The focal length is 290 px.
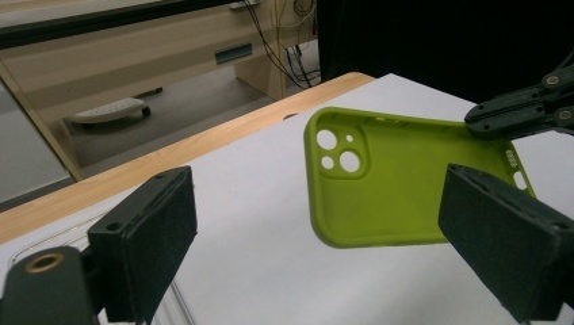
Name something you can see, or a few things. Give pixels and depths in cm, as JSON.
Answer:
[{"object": "case", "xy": [406, 183], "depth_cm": 17.0}]

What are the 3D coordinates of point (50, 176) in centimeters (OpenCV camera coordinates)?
(-102.6, 6.5, 126.2)

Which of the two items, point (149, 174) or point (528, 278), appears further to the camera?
point (149, 174)

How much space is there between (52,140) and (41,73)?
10.60 inches

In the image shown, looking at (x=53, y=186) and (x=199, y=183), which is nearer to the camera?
(x=199, y=183)

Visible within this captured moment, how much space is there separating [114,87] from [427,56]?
1.290 meters

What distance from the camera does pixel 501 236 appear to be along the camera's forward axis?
0.069 meters

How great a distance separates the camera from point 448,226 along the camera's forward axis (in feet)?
0.300

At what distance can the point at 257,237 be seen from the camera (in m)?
0.325

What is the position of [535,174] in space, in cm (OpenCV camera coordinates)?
(32.0, 1.6, 37.3)

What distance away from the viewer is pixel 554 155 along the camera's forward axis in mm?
397

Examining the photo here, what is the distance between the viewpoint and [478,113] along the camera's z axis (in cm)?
19.1

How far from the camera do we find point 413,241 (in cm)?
15.3

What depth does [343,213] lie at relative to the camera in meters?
0.150

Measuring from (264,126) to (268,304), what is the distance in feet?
1.105

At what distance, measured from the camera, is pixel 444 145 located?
0.191 meters

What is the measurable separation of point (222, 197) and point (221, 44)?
1.263 meters

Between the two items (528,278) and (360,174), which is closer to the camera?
(528,278)
